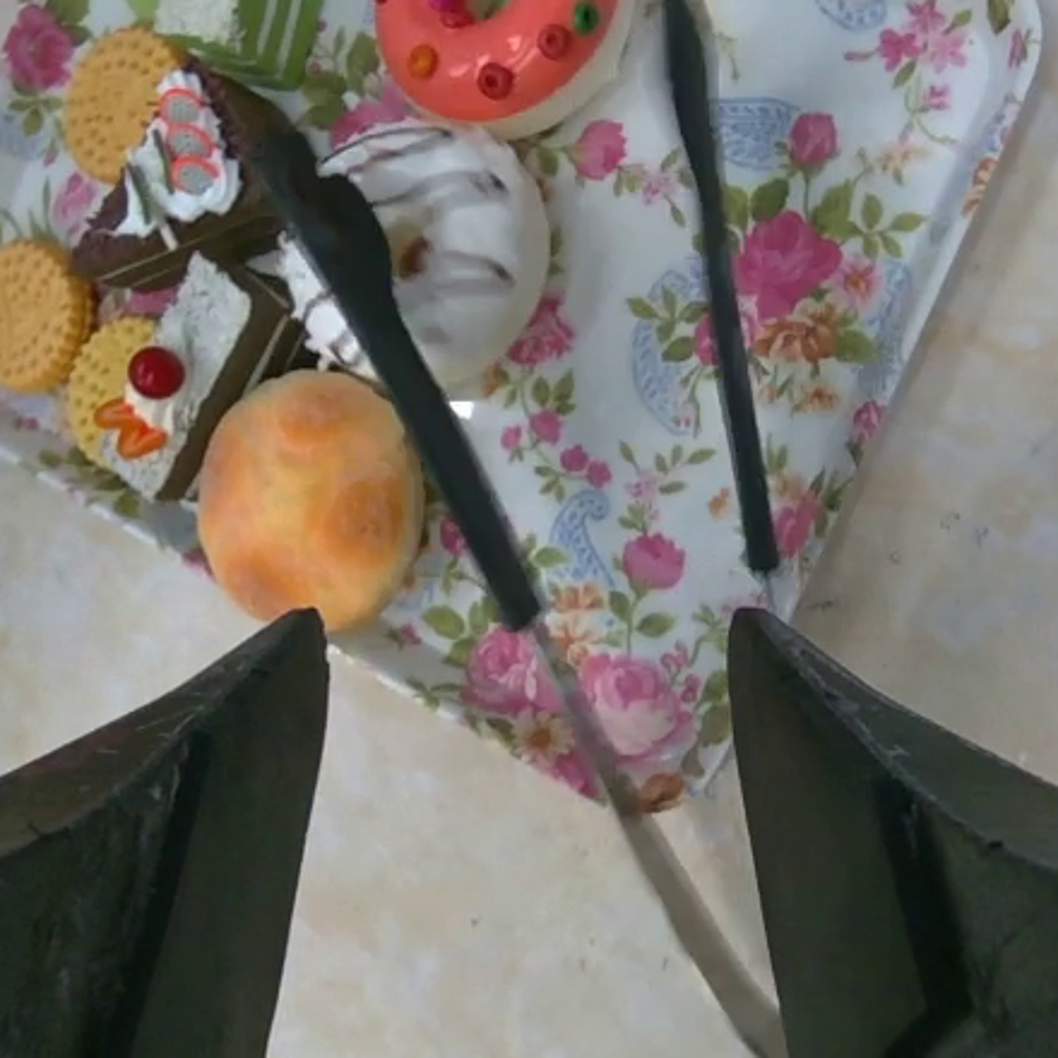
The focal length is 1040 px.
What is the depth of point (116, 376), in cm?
31.6
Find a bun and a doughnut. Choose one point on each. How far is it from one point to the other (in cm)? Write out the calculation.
Bun: pixel (311, 470), depth: about 25.6 cm
Doughnut: pixel (501, 58), depth: about 24.9 cm
Gap in the image plane: about 10.9 cm
Depth gap = 25.6 - 24.9 = 0.7 cm
Distance = sqrt(gap in the image plane^2 + depth gap^2) = sqrt(10.9^2 + 0.7^2) = 10.9 cm
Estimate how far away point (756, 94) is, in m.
0.257
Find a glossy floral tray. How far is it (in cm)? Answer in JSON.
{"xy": [871, 18], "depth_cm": 24.8}
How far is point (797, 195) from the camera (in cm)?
25.2
